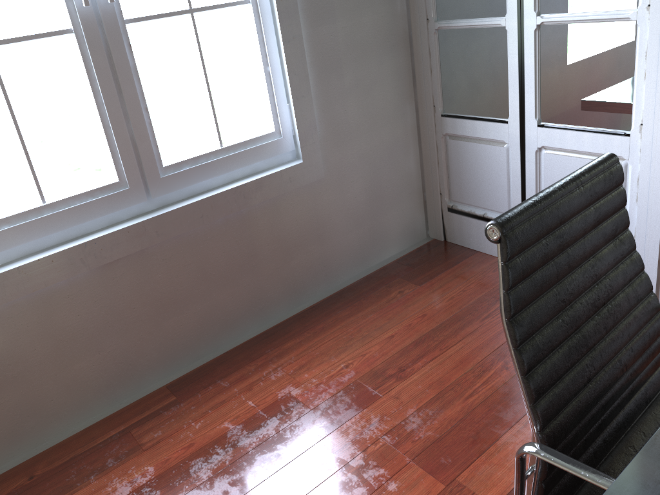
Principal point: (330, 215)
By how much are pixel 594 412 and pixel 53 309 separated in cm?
181

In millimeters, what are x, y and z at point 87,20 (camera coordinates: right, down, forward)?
(-851, -685, 2007)

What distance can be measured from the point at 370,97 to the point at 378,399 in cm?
145

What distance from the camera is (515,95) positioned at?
8.32 ft

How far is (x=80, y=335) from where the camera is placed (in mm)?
2162

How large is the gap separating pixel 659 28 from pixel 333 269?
1728 millimetres

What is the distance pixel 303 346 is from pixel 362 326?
0.92ft

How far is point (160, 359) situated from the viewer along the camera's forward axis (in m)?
2.40

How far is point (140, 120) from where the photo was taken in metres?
2.20

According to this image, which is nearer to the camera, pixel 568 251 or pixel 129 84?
pixel 568 251

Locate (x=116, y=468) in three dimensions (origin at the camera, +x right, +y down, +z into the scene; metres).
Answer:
(-0.73, 0.87, 1.97)

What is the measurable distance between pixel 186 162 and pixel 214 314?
2.23 ft

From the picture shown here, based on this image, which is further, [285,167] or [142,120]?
[285,167]

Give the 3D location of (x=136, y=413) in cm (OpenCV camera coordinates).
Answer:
(-75, 77, 222)

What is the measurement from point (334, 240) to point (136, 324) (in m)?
1.03

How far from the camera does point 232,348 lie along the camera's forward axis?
2.54 metres

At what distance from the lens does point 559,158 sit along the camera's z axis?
2488 mm

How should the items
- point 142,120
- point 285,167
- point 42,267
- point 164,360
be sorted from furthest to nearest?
point 285,167
point 164,360
point 142,120
point 42,267

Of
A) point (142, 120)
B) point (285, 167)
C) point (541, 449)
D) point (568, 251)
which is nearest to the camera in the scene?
point (541, 449)

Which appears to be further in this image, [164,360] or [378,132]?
[378,132]

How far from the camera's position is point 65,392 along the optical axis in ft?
7.13

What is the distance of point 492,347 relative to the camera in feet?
7.48

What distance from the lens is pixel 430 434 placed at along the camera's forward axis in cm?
191
